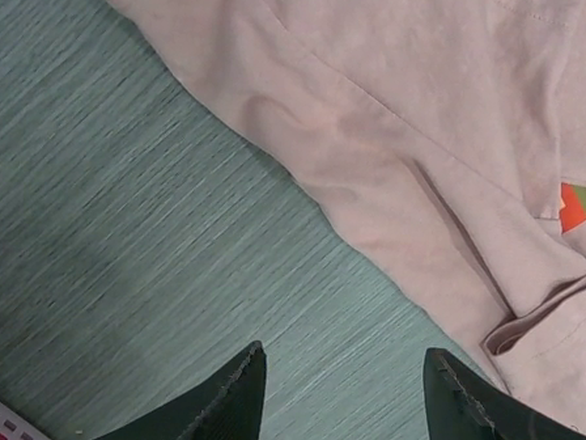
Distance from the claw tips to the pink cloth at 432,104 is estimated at 0.135 m.
